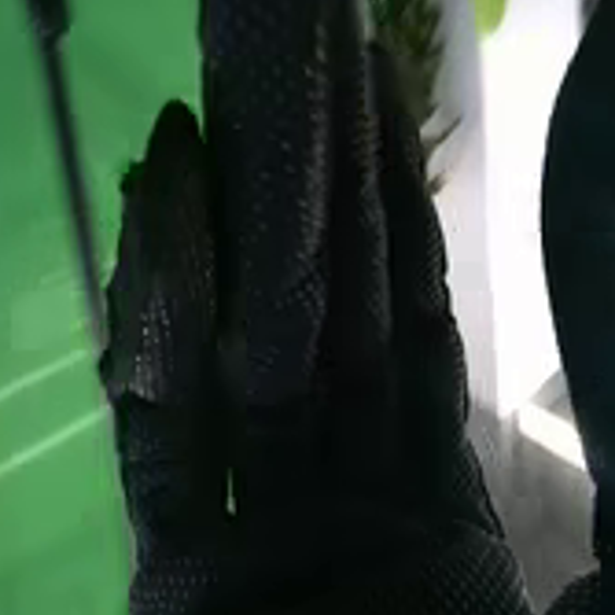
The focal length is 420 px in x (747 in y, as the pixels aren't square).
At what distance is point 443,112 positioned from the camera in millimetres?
2922

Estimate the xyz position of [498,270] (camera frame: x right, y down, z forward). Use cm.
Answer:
(131.0, -14.3, 283.0)

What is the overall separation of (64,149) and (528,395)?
10.658 ft

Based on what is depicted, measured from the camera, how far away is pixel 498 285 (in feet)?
9.312

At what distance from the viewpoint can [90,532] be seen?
3.877 feet

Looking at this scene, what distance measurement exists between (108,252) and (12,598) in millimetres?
579

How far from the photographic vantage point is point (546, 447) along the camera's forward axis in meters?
2.723

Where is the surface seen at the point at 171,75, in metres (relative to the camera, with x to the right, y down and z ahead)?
(-0.379, -0.363, 1.145)

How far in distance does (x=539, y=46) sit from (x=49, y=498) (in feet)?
10.027

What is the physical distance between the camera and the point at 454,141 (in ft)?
9.522

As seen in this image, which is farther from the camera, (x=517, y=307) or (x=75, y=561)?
(x=517, y=307)

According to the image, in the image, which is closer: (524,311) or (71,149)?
(71,149)

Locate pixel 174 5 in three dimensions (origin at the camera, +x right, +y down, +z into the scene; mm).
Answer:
(-366, -469, 1132)

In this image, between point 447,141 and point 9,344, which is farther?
point 447,141

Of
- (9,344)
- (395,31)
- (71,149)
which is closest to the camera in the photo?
(71,149)

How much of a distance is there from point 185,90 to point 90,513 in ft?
2.375

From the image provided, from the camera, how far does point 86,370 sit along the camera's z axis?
1.140 meters

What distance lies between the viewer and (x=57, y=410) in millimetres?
1121

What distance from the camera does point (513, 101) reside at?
274.8 cm

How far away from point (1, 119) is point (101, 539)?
67.8 cm

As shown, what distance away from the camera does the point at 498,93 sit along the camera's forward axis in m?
2.704

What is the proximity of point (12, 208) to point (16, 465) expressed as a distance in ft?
1.247

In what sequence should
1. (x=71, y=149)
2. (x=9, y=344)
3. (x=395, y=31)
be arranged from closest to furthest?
(x=71, y=149) < (x=9, y=344) < (x=395, y=31)
